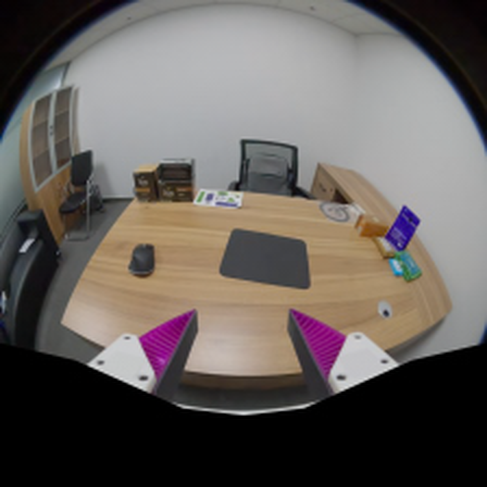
Is it the dark mouse mat or the office chair that's farther from the camera?
office chair
What's the physical length of the dark mouse mat, in mm? Number only.
258
